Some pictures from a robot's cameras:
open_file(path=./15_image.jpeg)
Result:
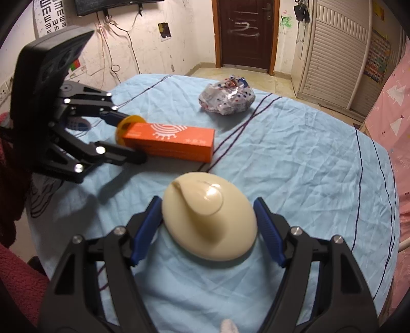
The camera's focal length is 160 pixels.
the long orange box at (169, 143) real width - 3.2 cm
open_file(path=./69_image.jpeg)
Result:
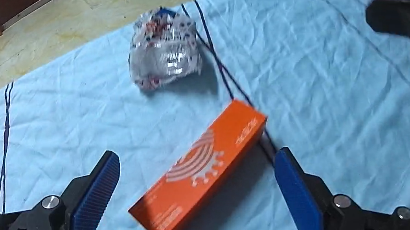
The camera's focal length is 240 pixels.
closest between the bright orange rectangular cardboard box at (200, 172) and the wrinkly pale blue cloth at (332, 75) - the bright orange rectangular cardboard box
